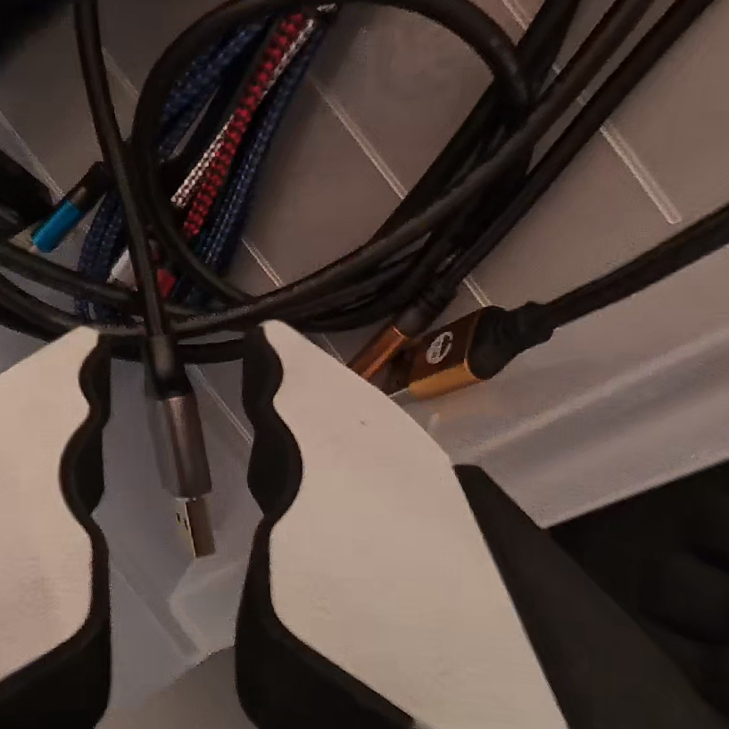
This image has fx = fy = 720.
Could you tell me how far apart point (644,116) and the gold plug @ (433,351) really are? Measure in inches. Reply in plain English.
The distance separating point (644,116) and the gold plug @ (433,351) is roughly 2.1 in.

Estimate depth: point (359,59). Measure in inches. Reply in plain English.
From the viewpoint of this photo, point (359,59) is 5.8 in away.

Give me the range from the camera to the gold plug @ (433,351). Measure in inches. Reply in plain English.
From the viewpoint of this photo, the gold plug @ (433,351) is 6.0 in away.

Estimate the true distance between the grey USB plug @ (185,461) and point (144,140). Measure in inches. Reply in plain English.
Measured point to point, the grey USB plug @ (185,461) and point (144,140) are 2.5 in apart.

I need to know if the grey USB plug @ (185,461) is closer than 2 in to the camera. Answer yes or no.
no

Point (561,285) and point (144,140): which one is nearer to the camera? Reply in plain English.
Measured from the camera, the closer of point (561,285) and point (144,140) is point (144,140).

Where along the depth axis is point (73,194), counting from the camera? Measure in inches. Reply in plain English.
The picture puts point (73,194) at a depth of 5.7 in.

